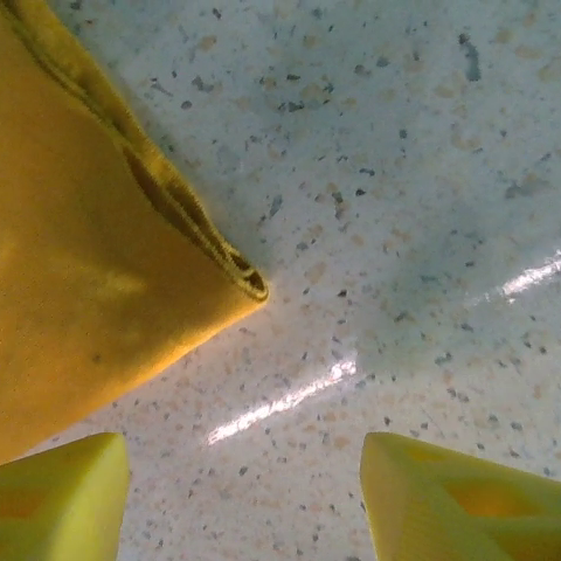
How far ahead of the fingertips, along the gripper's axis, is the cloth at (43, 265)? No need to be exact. The cloth lies ahead of the gripper tips, along the gripper axis, by 33 millimeters.
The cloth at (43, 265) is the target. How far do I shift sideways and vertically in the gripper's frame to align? To center the cloth at (43, 265) on the tool axis, the gripper moves 48 millimeters to the left and 28 millimeters up.
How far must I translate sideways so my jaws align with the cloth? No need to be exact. The lateral offset of the cloth from the gripper fingertips is 48 millimeters to the left.
